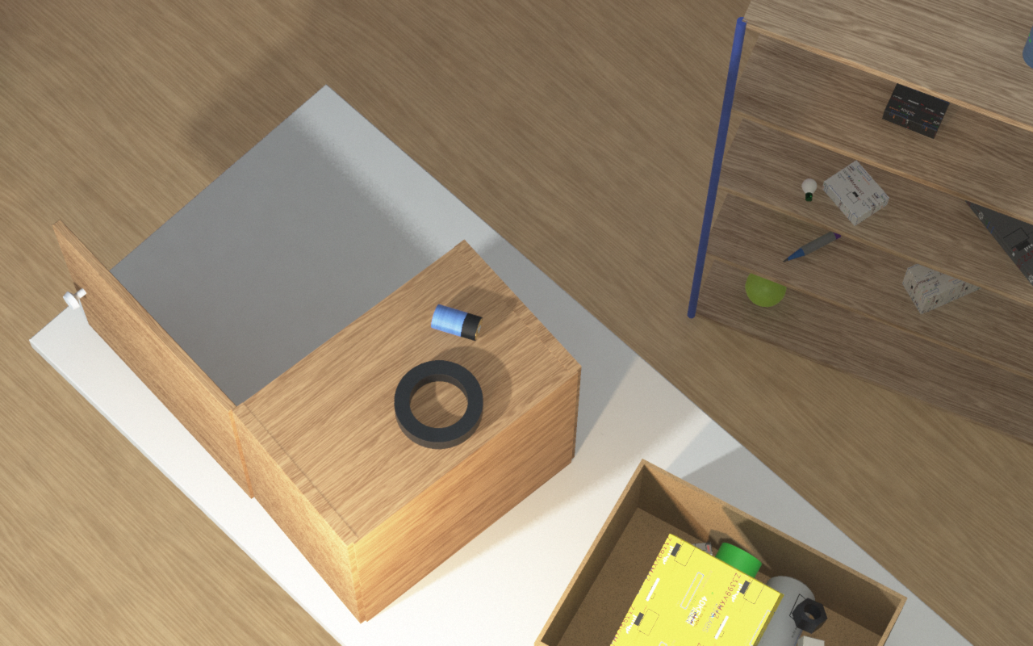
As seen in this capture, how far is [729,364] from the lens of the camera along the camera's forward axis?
4489 mm

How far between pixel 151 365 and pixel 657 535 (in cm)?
75.0

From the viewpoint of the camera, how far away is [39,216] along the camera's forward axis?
461.2 centimetres

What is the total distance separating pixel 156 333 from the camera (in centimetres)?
314.0

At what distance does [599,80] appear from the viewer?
4749 millimetres

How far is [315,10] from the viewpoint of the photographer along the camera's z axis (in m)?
4.814

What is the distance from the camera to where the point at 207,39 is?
4.784m

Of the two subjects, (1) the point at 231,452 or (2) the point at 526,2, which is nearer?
(1) the point at 231,452

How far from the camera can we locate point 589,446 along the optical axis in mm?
3423

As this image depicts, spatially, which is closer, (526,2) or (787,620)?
(787,620)

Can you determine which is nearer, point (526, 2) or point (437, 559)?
point (437, 559)

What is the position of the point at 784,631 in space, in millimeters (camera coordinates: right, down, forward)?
(358, 412, 3174)

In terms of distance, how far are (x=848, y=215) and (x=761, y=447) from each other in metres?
0.587

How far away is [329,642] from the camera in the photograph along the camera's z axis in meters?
4.254

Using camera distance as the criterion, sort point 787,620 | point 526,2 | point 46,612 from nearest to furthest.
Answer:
point 787,620, point 46,612, point 526,2

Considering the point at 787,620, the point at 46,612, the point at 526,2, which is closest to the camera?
the point at 787,620

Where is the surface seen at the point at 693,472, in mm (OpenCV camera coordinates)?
(254, 215, 3407)

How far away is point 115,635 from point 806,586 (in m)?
1.530

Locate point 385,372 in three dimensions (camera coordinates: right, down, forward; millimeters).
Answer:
(-172, 65, 3118)

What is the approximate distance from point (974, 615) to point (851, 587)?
45.33 inches

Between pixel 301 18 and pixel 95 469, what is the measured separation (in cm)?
103.7

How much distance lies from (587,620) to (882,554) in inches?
46.05

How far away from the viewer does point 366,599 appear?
3229 mm
